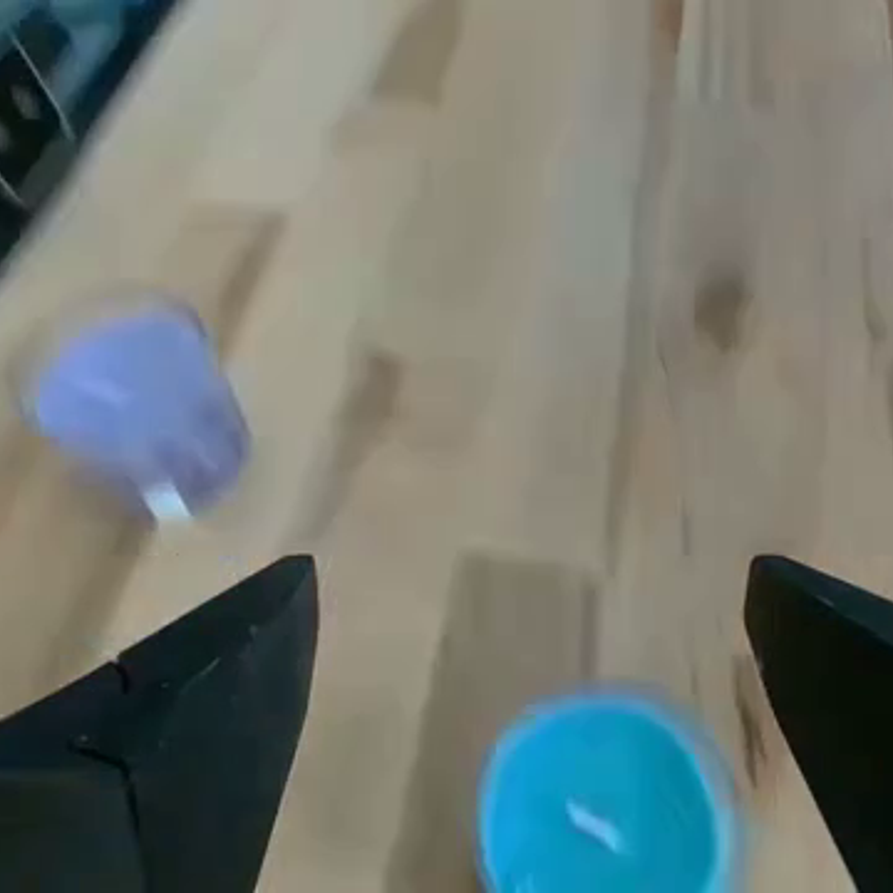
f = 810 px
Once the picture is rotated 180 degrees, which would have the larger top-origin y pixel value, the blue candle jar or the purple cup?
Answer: the purple cup
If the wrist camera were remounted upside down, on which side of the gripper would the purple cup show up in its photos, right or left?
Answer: right
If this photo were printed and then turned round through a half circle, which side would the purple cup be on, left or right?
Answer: right
